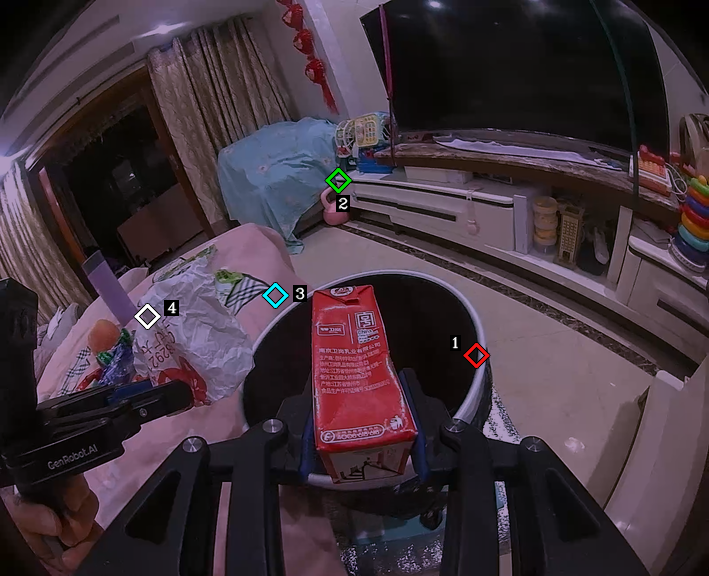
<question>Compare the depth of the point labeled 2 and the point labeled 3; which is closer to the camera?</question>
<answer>The point labeled 3</answer>
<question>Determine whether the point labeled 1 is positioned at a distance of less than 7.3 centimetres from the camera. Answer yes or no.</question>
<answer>No</answer>
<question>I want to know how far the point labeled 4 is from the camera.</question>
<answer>13.5 centimetres</answer>
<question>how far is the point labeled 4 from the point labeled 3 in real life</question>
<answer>23.8 centimetres</answer>
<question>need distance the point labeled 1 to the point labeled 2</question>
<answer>161.8 centimetres</answer>
